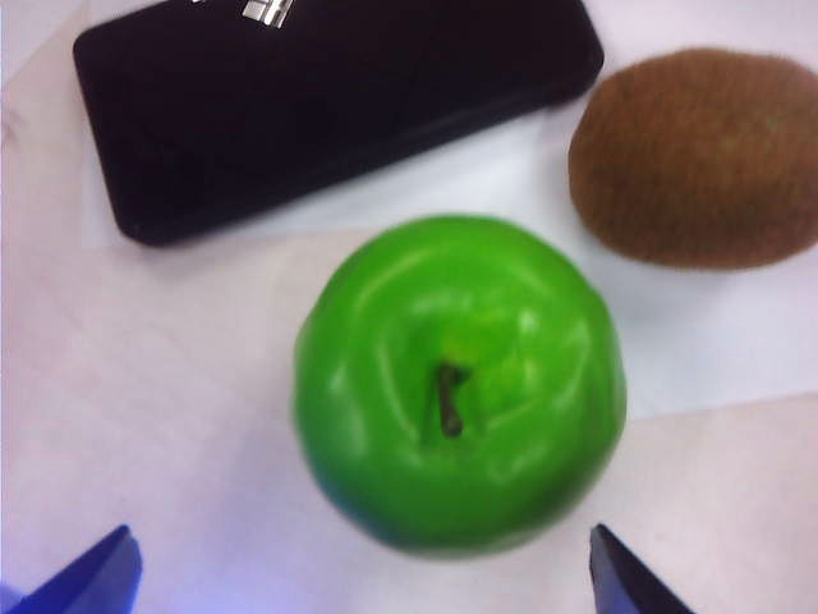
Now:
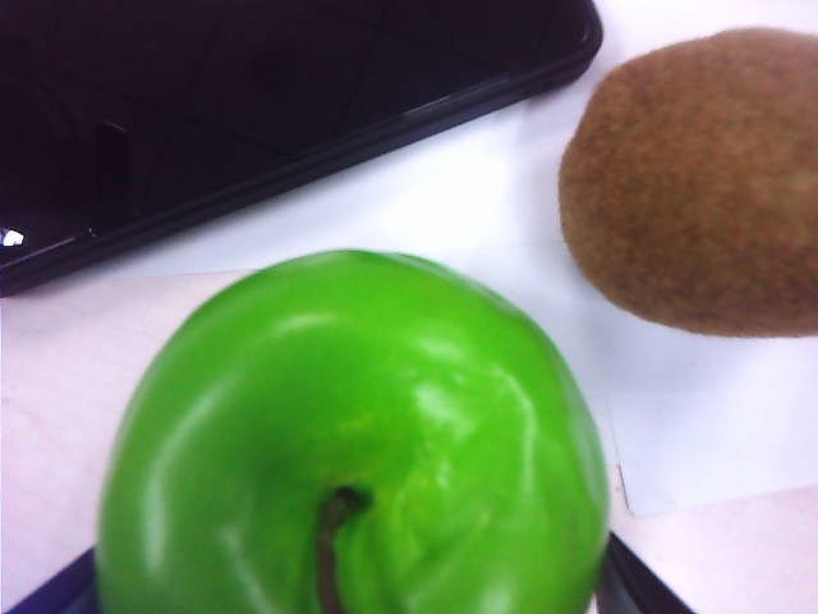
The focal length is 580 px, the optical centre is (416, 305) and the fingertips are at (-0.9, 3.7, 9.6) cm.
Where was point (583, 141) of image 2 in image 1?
[584, 126]
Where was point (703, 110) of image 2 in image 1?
[663, 99]
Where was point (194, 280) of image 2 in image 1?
[295, 239]
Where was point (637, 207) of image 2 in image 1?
[619, 166]
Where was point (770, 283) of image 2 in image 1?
[707, 214]
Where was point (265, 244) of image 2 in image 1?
[347, 214]
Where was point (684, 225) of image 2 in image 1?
[650, 175]
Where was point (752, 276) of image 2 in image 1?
[695, 210]
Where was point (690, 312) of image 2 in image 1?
[658, 243]
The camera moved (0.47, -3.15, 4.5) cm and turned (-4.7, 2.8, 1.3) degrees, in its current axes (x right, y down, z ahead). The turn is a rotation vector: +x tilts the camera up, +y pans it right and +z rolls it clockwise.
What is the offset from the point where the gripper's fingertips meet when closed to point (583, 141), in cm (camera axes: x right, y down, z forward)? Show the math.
Match in image 1: (584, 126)
Lens distortion: small
Without the rotation = (584, 126) rotated by (4.7, -2.8, -1.3) degrees = (553, 72)
Parallax in y = 72 - 141 = -69 px
Pixels from centre = 72 - 305 = -233 px
Depth = (focal length · move down - pixels from centre · move ahead) / parallax = (580 · (-3.15) - (-233) · 4.5) / (-69) = (-1827 - (-1048.5)) / (-69) = -778.5 / (-69) = 11.3 cm
Right of the camera = (x - centre x) · depth / focal length = (583 - 416) · 11.3 / 580 = 3.3 cm
Down from the camera = (y - centre y) · depth / focal length = (141 - 305) · 11.3 / 580 = -3.2 cm
From the fingertips = (right, down, depth) - fingertips = (3.3, -3.2, 11.3) - (-0.9, 3.7, 9.6) = (4.2, -6.9, 1.7) cm
Is that point where the fingertips would close? no
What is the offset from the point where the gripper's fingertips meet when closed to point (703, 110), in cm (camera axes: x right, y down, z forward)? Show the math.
Match in image 1: (663, 99)
Lens distortion: small
Without the rotation = (663, 99) rotated by (4.7, -2.8, -1.3) degrees = (632, 43)
Parallax in x = 632 - 703 = -71 px
Pixels from centre = 632 - 416 = 216 px
Depth = (focal length · move right - pixels from centre · move ahead) / parallax = (580 · 0.47 - 216 · 4.5) / (-71) = (272.6 - 972) / (-71) = -699.4 / (-71) = 9.9 cm
Right of the camera = (x - centre x) · depth / focal length = (703 - 416) · 9.9 / 580 = 4.9 cm
Down from the camera = (y - centre y) · depth / focal length = (110 - 305) · 9.9 / 580 = -3.3 cm
From the fingertips = (right, down, depth) - fingertips = (4.9, -3.3, 9.9) - (-0.9, 3.7, 9.6) = (5.8, -7.0, 0.3) cm
Is that point where the fingertips would close? no
